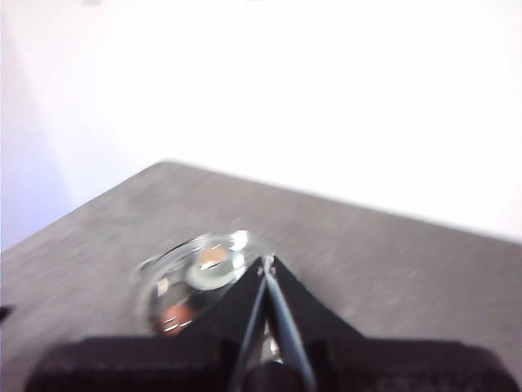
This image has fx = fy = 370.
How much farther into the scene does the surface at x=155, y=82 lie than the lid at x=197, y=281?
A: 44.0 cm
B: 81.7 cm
A

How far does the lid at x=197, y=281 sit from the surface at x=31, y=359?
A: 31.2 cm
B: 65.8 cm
A

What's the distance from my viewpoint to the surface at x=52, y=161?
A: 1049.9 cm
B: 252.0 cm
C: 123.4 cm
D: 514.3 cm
C

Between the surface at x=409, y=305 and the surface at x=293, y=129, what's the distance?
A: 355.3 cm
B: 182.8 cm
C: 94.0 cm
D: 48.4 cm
D

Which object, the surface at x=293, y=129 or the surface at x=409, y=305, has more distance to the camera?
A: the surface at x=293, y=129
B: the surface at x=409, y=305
A

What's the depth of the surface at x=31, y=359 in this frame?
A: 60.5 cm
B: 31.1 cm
A

